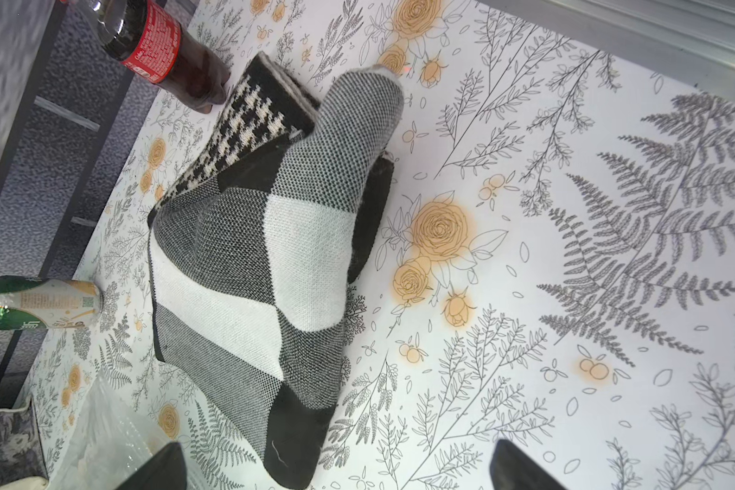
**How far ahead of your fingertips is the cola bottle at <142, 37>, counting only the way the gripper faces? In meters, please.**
Looks like 0.291 meters.

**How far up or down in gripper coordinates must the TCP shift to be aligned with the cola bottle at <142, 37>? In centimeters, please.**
It's 14.8 centimeters up.

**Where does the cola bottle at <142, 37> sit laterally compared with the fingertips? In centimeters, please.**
About 18.2 centimeters left.

